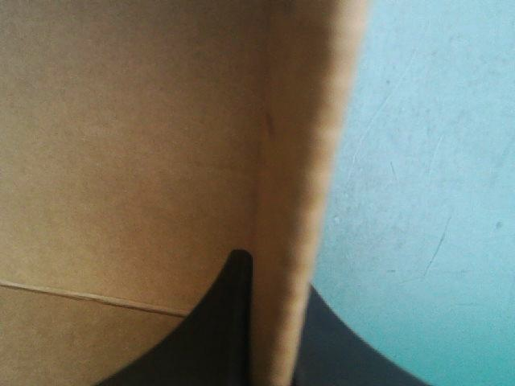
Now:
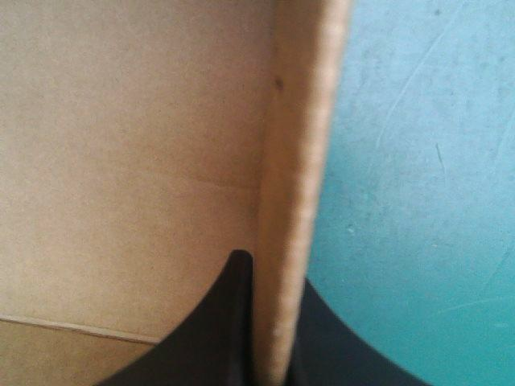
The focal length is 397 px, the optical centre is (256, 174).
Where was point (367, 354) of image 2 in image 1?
on the gripper
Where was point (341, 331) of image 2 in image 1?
on the gripper
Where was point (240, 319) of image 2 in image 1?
on the gripper
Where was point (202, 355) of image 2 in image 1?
on the gripper
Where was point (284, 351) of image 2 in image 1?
on the gripper
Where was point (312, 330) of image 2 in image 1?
on the gripper
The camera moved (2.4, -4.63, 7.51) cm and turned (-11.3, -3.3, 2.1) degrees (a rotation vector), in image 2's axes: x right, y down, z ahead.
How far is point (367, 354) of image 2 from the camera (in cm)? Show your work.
Same point in image 1: it moves with the camera, so can't triangulate
Depth ≈ 6.9 cm
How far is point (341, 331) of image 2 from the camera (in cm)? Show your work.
Same point in image 1: it moves with the camera, so can't triangulate
Depth ≈ 7.7 cm
